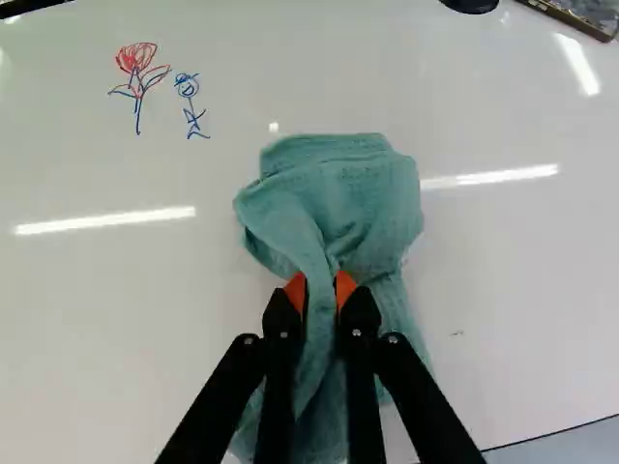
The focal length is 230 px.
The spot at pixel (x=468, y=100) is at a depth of twenty-six centimetres.
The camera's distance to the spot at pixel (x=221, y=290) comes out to twenty-one centimetres.
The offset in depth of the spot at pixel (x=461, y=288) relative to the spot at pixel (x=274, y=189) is five centimetres.
